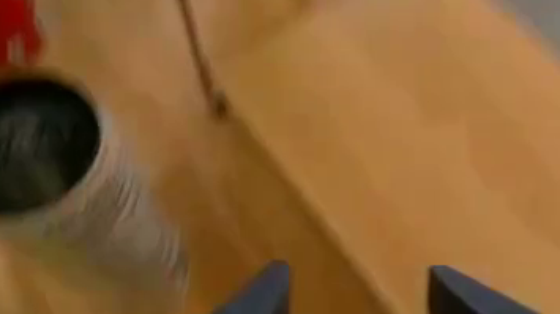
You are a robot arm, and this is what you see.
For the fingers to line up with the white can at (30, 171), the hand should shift 10.5 cm left.
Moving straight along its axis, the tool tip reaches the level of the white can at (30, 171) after 6.0 cm.
